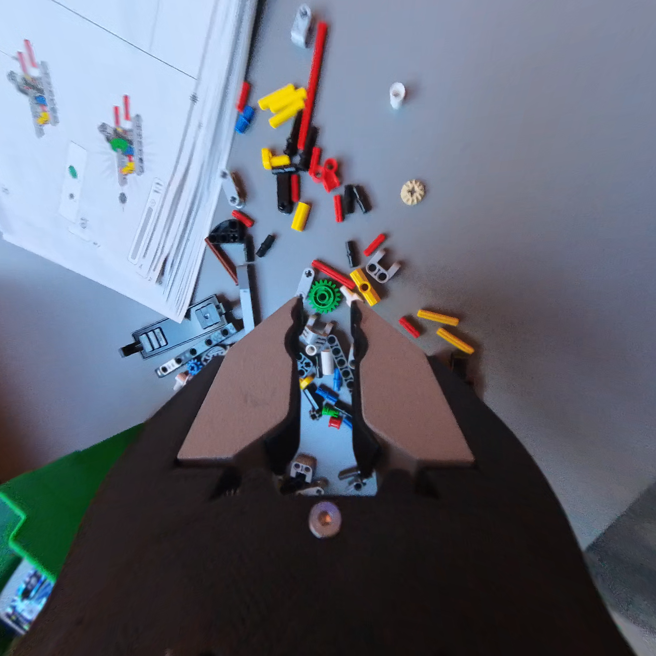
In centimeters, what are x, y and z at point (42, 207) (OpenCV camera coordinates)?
(-22.7, -9.6, 21.9)

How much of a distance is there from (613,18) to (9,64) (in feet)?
1.18

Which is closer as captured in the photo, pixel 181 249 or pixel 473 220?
pixel 473 220

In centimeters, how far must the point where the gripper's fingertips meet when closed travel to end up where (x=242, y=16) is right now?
16.6

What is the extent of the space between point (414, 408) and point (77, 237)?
0.28 metres

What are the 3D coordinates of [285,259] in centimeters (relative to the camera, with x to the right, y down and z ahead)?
(-2.8, -4.6, 18.4)

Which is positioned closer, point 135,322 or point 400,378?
point 400,378

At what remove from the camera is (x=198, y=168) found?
7.13 inches

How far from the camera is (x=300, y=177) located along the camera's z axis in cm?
17.2

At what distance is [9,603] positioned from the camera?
20.8 centimetres

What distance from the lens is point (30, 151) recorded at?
0.21m

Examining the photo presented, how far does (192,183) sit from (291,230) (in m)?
0.07

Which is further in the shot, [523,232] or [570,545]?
[523,232]

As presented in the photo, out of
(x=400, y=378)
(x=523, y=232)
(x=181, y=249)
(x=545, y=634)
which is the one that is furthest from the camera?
(x=181, y=249)

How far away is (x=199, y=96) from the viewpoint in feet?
0.56

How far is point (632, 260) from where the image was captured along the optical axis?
0.14 meters

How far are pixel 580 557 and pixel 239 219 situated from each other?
20.2 cm

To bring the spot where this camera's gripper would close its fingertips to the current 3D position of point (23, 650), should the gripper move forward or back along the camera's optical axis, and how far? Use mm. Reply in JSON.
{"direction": "back", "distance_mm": 112}

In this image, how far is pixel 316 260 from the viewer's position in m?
0.18

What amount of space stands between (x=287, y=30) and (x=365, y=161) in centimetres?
8.6

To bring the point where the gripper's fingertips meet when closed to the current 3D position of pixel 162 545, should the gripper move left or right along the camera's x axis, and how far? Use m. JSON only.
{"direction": "left", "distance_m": 0.028}

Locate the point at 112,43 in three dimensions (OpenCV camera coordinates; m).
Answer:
(-0.136, -0.180, 0.174)

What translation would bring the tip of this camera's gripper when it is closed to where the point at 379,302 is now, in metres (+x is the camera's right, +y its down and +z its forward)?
(0.033, -0.001, 0.021)

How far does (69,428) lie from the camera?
0.27 metres

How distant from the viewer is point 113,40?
17.3cm

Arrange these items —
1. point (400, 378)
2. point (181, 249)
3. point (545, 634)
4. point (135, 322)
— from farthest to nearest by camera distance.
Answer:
point (135, 322)
point (181, 249)
point (400, 378)
point (545, 634)

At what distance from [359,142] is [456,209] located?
6.9 cm
